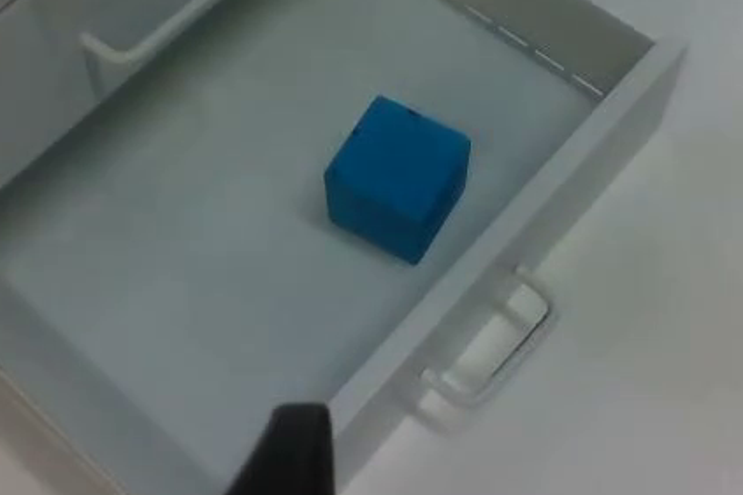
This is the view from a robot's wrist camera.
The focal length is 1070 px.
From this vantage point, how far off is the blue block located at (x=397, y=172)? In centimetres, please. It's roughly 47.7 cm from the lens.
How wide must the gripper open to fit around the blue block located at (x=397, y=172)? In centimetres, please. It measures about 5.8 cm.
